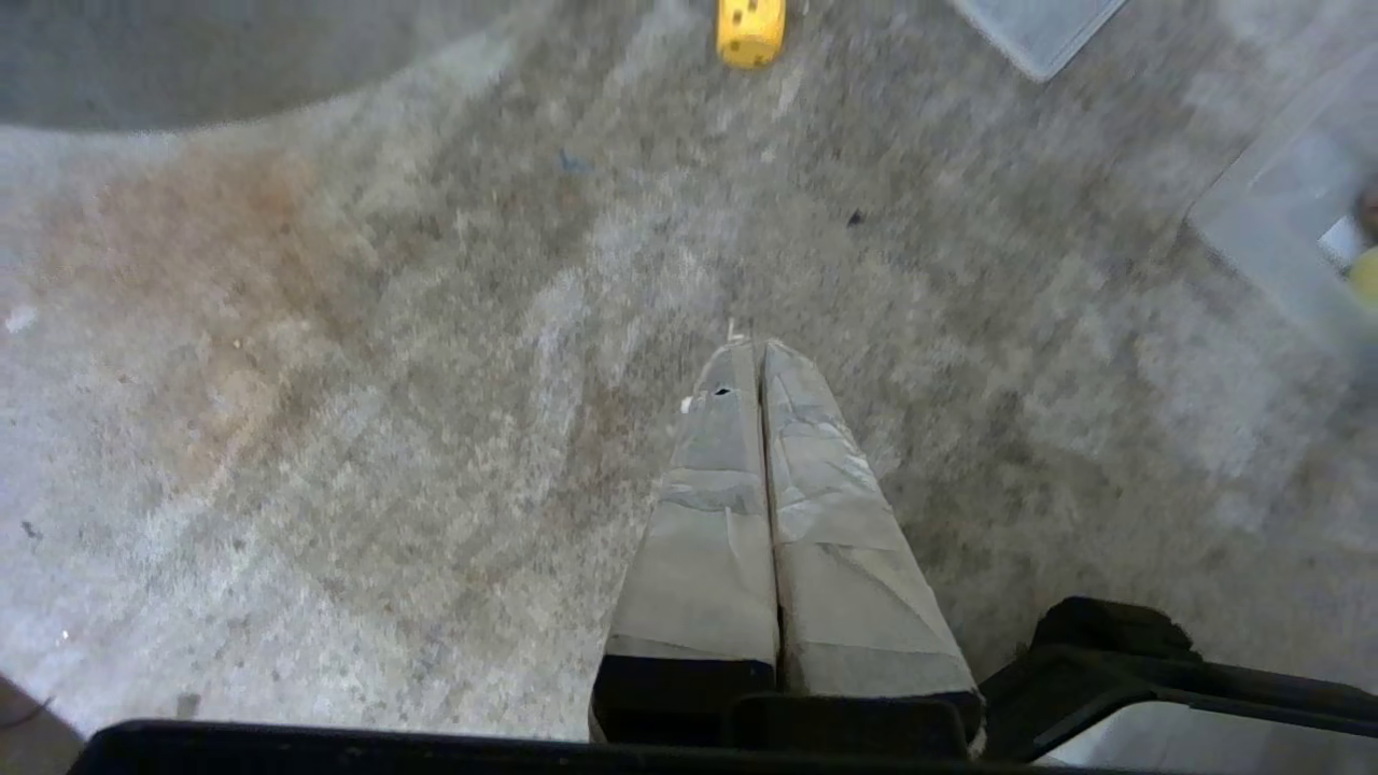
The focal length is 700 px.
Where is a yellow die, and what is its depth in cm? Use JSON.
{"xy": [754, 44], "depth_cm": 53.2}
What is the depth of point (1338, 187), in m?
0.577
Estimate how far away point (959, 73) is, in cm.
57.2
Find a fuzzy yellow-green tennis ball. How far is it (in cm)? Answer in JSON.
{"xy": [1365, 265], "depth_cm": 55.2}
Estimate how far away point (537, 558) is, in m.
0.563
